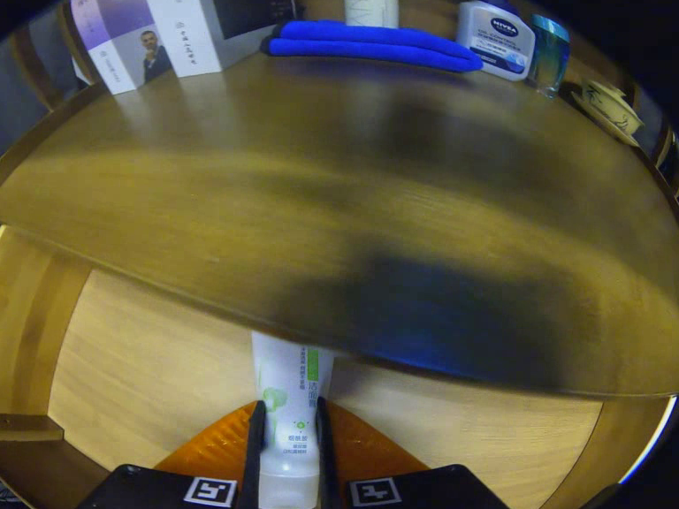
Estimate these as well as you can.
Query: For this photo, is the bench at (255, 191) or pixel (120, 102) closer to the camera?
1. pixel (120, 102)
2. the bench at (255, 191)
Result: 2
Query: I need the actual distance from the bench at (255, 191) to pixel (311, 305), not the on-screen one.
1. 4 centimeters
2. 9 centimeters
Result: 1
Query: The open drawer at (141, 377) is less than 6 centimeters from camera, true?
1. No
2. Yes
Result: 1
Query: What's the depth of the white tube at (290, 404) in this frame?
1. 6 centimeters
2. 12 centimeters
3. 2 centimeters
4. 3 centimeters
Result: 2
Query: How much deeper does pixel (274, 116) sit in the image than pixel (311, 305)?
1. 4 centimeters
2. 12 centimeters
3. 8 centimeters
4. 6 centimeters
Result: 1
Query: If I drew a straight line from the white tube at (290, 404) to the open drawer at (141, 377), how long would it be?
1. 12 centimeters
2. 30 centimeters
3. 19 centimeters
4. 47 centimeters
Result: 1
Query: What is the distance between the camera and pixel (489, 362)?
1. 3 centimeters
2. 6 centimeters
Result: 2
Query: Farther one, pixel (495, 227) or pixel (118, 407)?
1. pixel (118, 407)
2. pixel (495, 227)
Result: 1
